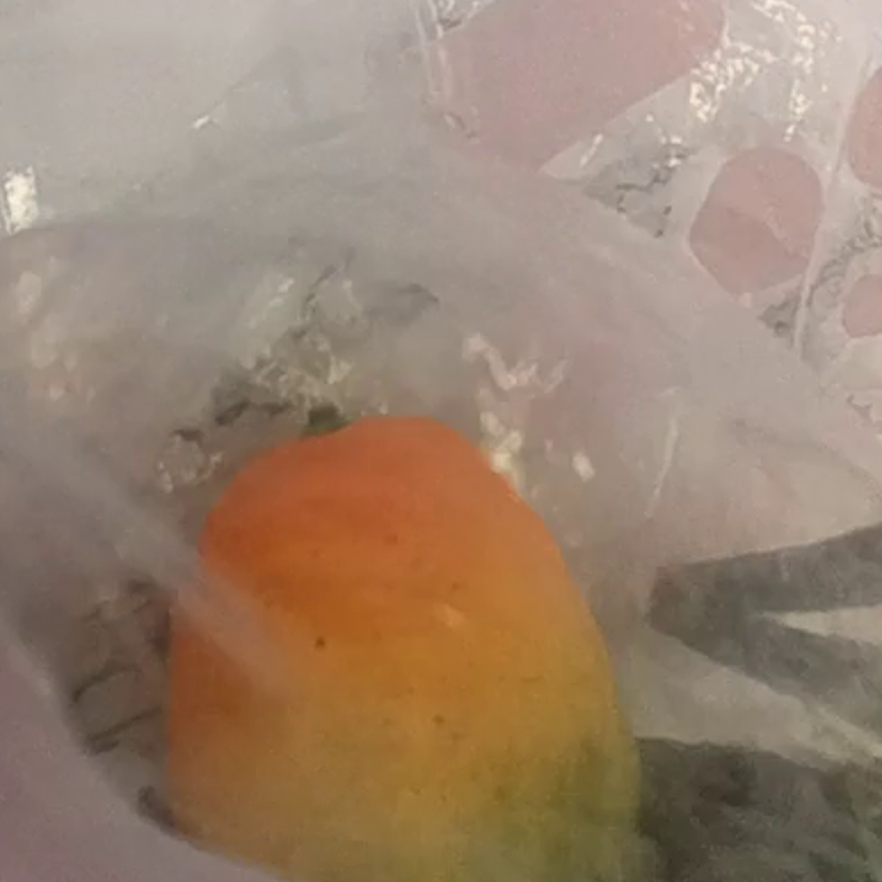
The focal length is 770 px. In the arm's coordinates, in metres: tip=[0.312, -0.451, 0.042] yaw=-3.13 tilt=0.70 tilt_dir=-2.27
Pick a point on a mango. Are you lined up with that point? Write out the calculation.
Mango: pixel (430, 766)
Going straight down, the gripper lands at: (419, 828)
Offset right in the image: about -0.005 m
Offset up in the image: about 0.013 m
Image right, in the arm's axes = (cos(yaw), sin(yaw)) = (cos(-3.13), sin(-3.13)) = (-1.000, -0.012)
Image up, in the arm's axes = (-sin(yaw), cos(yaw)) = (0.012, -1.000)
Move = offset right * image right + offset up * image up = -0.005 * (-1.000, -0.012) + 0.013 * (0.012, -1.000) = (0.005, -0.013) m
Target = tip + move = (0.312, -0.451) + (0.005, -0.013) = (0.317, -0.464) m
Distance to move = sqrt(0.005^2 + (-0.013)^2) = 0.014 m
Lined up (within 0.02 m)? 0.014 < 0.02, so yes
